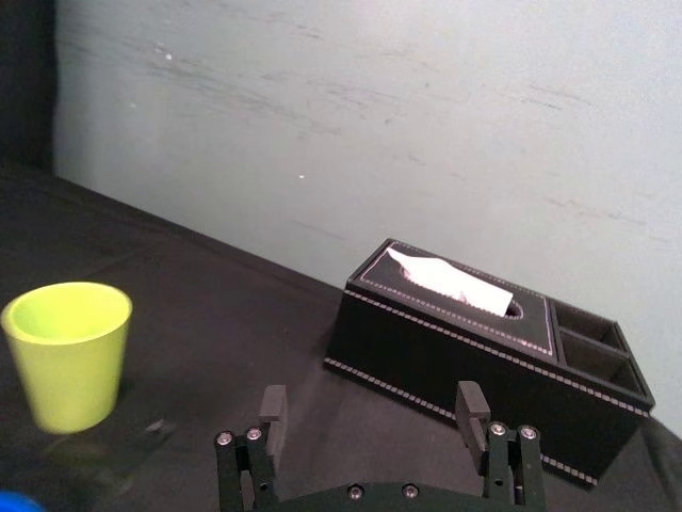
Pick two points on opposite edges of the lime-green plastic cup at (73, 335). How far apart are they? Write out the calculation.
Physical size ≈ 9.4 cm
Edges: (56, 284), (103, 418)
Apparent size = √((103 - 56)² + (418 - 284)²) = 142 px
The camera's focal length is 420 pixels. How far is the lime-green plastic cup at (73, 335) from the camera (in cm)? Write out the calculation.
Depth = focal length · physical size / apparent size = 420 · 9.4 / 142 = 27.8 cm
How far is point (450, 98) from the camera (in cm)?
64.6
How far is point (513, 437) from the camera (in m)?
0.149
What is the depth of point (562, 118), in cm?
60.2
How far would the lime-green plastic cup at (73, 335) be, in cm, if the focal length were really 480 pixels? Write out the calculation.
Depth = focal length · physical size / apparent size = 480 · 9.4 / 142 = 31.8 cm
